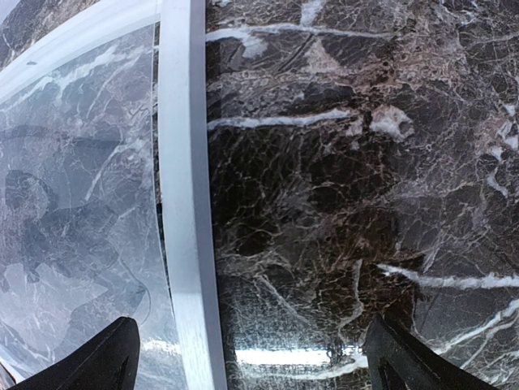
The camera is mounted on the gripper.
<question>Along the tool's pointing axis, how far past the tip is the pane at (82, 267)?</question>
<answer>Approx. 5cm.</answer>
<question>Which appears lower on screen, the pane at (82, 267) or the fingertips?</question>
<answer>The fingertips are lower in the frame.</answer>
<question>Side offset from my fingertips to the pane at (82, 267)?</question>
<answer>It comes to 11cm to the left.</answer>
